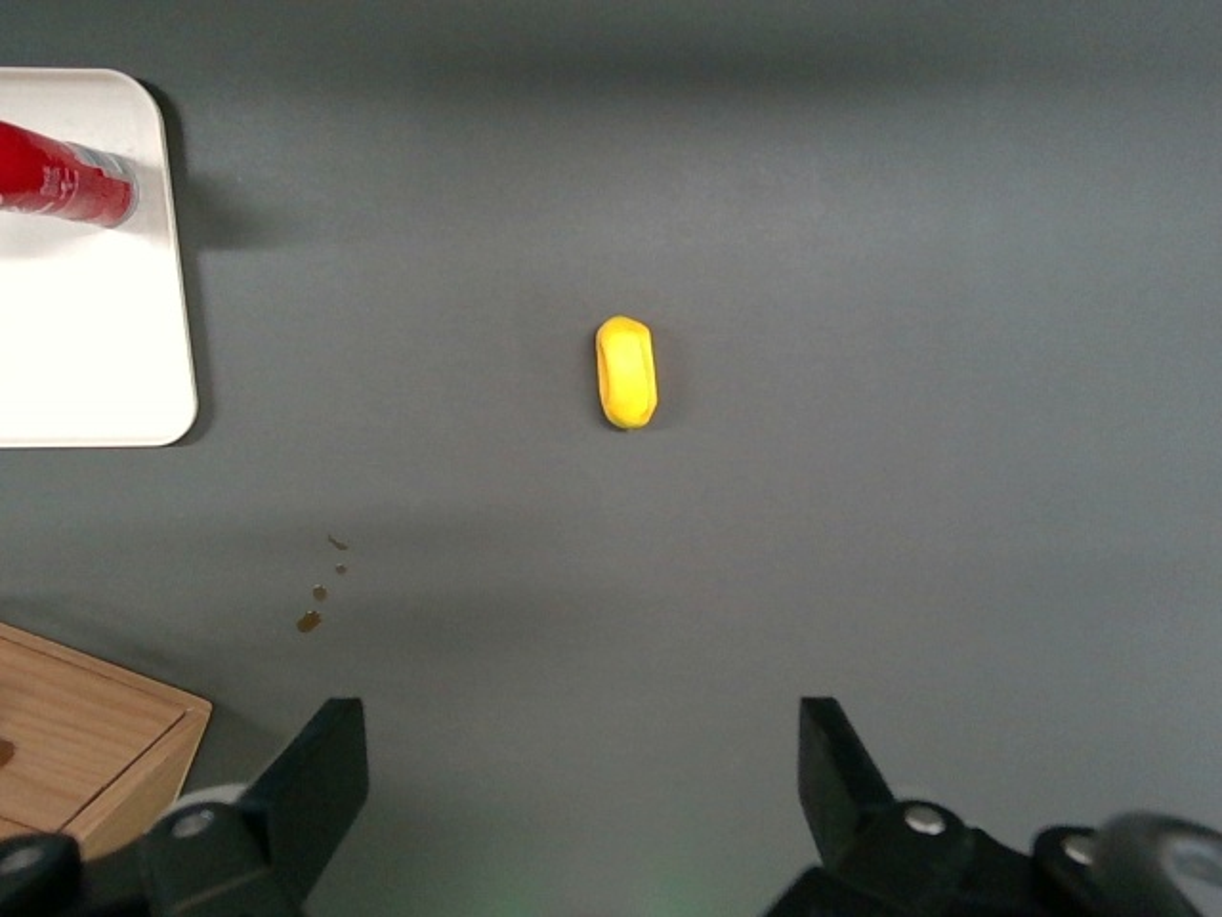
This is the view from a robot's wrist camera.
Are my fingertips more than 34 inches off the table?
nope
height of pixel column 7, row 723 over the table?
3.8 inches
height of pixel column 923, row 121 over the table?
0.0 inches
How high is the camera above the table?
22.8 inches
